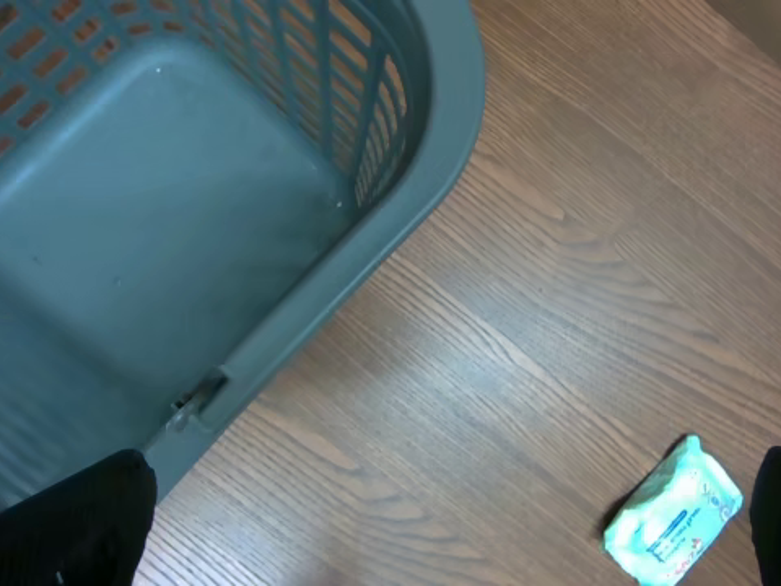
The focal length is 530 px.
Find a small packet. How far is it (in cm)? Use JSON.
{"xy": [680, 507], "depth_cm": 45.0}
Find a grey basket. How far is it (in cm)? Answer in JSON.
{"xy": [189, 153], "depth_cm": 43.9}
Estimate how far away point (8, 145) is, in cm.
40.4
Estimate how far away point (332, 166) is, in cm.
44.6
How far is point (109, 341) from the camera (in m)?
0.425
